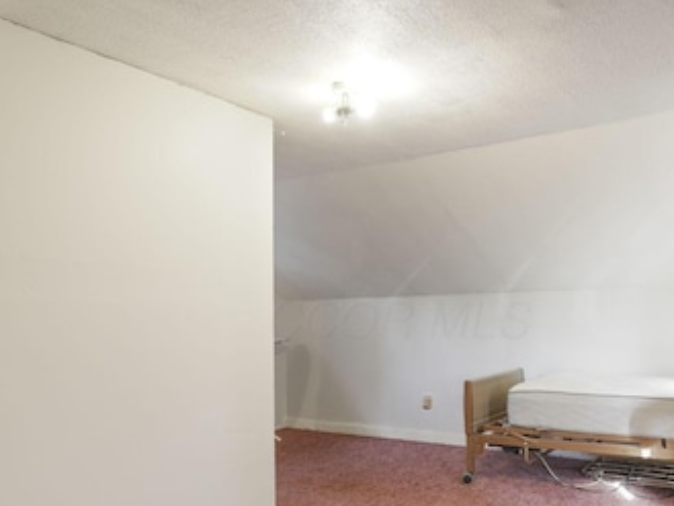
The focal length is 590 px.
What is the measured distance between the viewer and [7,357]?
6.44 feet

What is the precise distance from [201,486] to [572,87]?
2.31m

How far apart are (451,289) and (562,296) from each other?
3.09 feet

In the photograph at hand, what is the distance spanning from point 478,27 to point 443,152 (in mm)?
1574

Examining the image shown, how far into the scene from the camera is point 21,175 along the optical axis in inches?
81.8

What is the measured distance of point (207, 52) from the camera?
227 cm

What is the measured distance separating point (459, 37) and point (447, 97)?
566mm

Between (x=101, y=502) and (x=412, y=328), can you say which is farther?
(x=412, y=328)

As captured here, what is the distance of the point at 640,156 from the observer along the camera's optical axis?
130 inches

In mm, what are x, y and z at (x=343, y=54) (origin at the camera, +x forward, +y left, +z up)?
(2266, -36, 717)

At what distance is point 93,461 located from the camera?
6.92ft

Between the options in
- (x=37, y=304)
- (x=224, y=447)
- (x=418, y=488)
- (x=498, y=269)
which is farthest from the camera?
(x=498, y=269)

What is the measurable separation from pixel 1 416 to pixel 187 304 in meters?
0.76

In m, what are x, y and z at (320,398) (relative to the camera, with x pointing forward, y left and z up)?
(5.92, 0.15, -1.49)

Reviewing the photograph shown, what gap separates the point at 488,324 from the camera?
4903 millimetres

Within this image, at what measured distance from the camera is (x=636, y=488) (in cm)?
347

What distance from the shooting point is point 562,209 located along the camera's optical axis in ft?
12.6

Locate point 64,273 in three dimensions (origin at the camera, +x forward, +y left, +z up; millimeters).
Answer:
(2131, 918, -82)

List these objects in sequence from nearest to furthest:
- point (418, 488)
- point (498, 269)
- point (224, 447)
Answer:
point (224, 447) < point (418, 488) < point (498, 269)

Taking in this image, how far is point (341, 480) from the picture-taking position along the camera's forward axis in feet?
13.2

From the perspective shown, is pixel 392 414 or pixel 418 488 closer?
pixel 418 488

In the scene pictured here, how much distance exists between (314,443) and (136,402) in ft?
10.8

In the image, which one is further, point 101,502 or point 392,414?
point 392,414
